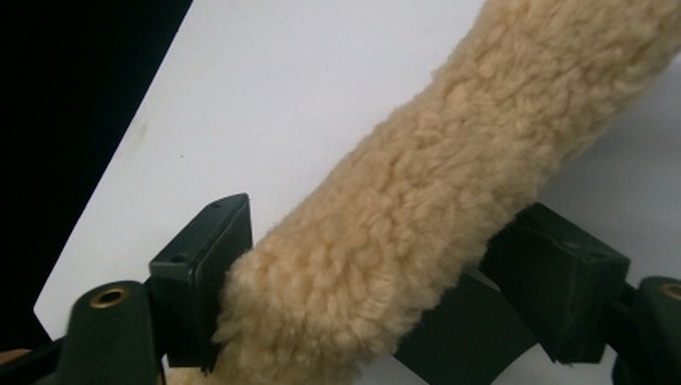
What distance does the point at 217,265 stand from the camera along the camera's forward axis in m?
0.070

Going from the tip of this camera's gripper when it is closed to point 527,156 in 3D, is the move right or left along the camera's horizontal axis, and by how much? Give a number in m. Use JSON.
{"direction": "right", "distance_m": 0.031}

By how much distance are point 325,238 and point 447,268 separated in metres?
0.027

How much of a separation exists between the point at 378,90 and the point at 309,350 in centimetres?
19.1

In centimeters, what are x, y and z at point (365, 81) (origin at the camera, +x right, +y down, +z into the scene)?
(1.8, -7.7, 24.0)

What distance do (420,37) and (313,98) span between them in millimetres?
86

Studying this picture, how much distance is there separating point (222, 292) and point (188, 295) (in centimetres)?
1.0

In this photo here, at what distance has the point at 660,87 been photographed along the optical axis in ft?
0.482

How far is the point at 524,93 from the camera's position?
2.93 inches

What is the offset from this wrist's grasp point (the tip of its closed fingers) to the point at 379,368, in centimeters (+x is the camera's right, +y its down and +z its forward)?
(1.1, 7.9, 5.6)

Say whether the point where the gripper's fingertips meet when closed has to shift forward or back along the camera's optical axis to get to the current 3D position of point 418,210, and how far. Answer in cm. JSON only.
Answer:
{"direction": "back", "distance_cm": 4.0}

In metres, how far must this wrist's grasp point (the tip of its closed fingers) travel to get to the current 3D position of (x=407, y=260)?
0.041

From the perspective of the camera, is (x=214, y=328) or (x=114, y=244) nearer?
(x=214, y=328)

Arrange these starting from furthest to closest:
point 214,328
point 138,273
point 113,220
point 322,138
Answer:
point 113,220 → point 138,273 → point 322,138 → point 214,328

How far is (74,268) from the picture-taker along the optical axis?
37.5 cm

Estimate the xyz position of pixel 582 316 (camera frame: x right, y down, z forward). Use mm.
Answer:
(46, 24, 66)

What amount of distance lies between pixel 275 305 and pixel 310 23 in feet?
0.935

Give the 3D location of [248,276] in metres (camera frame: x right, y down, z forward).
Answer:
(-0.019, 0.017, 0.070)

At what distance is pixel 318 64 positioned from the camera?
0.898ft

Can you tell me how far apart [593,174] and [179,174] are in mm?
316

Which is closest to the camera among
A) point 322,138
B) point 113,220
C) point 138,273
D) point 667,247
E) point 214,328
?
point 214,328

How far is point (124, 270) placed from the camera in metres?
0.323

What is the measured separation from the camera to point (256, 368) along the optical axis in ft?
0.228

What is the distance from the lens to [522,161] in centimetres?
7.3

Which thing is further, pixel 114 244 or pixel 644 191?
pixel 114 244

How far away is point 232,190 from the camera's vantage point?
10.90 inches

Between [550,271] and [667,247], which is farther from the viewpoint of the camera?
[667,247]
